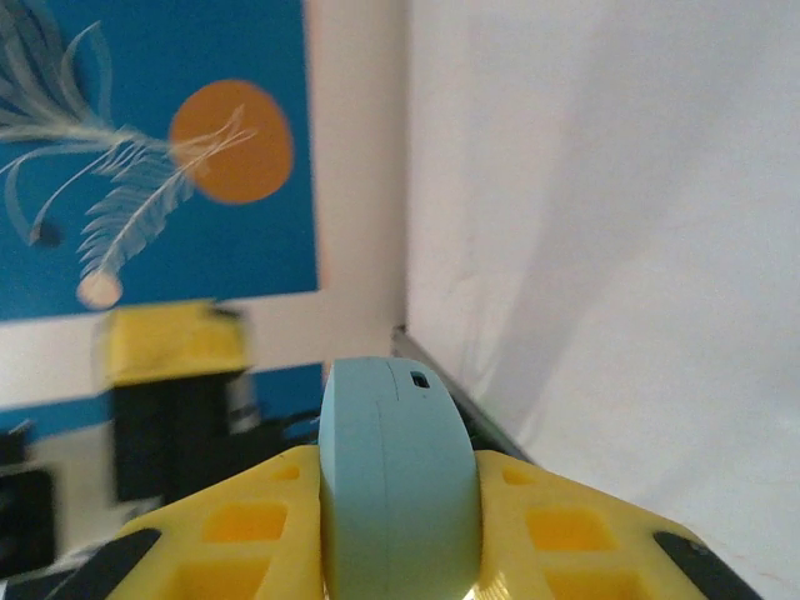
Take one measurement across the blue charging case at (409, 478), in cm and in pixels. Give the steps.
Actual size ≈ 2.5 cm
Opposite edges: (323, 484), (476, 474)
Apparent size = √((476 - 323)² + (484 - 474)²) = 153 px
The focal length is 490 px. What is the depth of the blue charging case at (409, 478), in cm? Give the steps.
Distance = focal length × actual size / apparent size = 490 × 2.5 / 153 = 8.0 cm
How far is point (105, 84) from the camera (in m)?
0.607
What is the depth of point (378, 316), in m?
0.830
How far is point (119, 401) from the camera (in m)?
0.193
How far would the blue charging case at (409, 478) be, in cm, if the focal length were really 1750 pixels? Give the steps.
Distance = focal length × actual size / apparent size = 1750 × 2.5 / 153 = 28.6 cm
